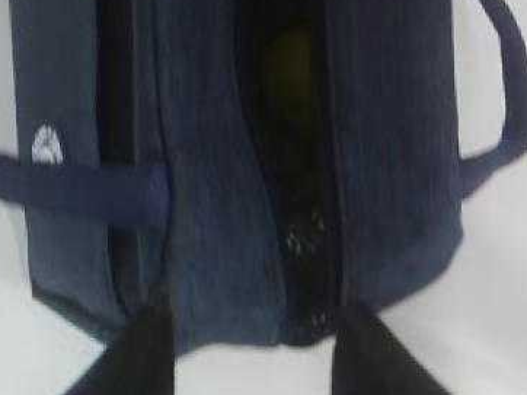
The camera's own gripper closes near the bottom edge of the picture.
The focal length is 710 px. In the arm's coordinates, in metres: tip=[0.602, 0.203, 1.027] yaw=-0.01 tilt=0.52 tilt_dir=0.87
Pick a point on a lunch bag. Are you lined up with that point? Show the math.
Lunch bag: at (214, 59)
Where the gripper would land: (112, 275)
Error right in the image: about 0.022 m
Error up in the image: about 0.071 m
Image right, in the arm's axes = (cos(yaw), sin(yaw)) = (cos(-0.01), sin(-0.01)) = (1.000, -0.010)
Image up, in the arm's axes = (-sin(yaw), cos(yaw)) = (0.010, 1.000)
Move = error right * image right + error up * image up = 0.022 * (1.000, -0.010) + 0.071 * (0.010, 1.000) = (0.023, 0.071) m
New position = tip + move = (0.602, 0.203) + (0.023, 0.071) = (0.625, 0.274) m
Length of the move = sqrt(0.023^2 + 0.071^2) = 0.075 m
Lined up (within 0.02 m)? 0.075 >= 0.02, so no
